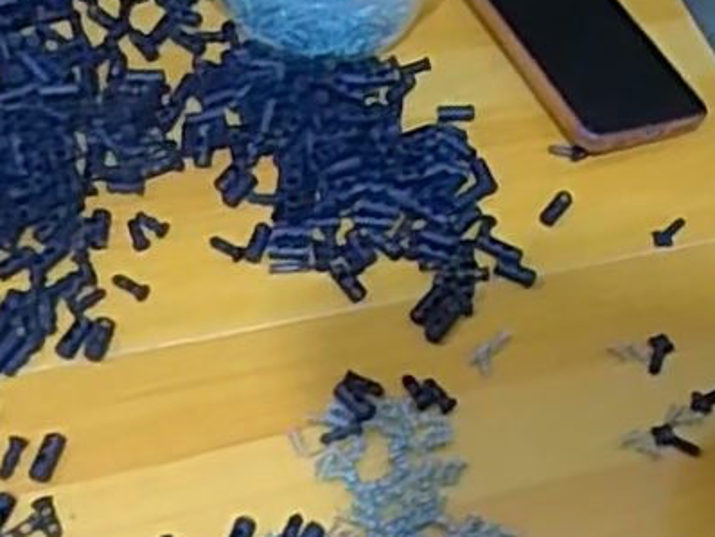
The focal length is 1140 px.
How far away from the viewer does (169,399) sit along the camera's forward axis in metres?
0.46

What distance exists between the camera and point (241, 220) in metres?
0.52

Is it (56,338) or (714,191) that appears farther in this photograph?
(714,191)

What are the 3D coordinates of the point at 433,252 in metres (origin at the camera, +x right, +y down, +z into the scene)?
(0.034, -0.007, 0.508)

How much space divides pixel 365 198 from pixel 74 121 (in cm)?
14.3

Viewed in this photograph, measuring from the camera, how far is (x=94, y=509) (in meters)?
0.43

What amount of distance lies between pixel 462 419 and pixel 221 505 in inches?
3.92

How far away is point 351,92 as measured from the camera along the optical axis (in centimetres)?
55.7

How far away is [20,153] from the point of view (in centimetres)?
53.1

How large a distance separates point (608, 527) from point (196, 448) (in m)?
0.16

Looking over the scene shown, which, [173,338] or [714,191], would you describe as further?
[714,191]

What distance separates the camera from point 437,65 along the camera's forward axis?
0.59 m

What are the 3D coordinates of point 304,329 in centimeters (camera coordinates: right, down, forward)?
(-2.2, 2.6, 48.5)

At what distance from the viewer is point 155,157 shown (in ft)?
1.77

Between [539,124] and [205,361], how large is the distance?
20.6 cm

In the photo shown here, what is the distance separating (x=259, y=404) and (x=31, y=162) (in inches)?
6.36

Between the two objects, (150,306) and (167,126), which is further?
(167,126)

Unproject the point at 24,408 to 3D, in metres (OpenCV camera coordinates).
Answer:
(-0.129, 0.055, 0.454)

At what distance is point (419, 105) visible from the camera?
22.44 inches

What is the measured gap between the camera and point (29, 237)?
0.50 metres

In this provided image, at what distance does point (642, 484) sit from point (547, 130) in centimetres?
19.5
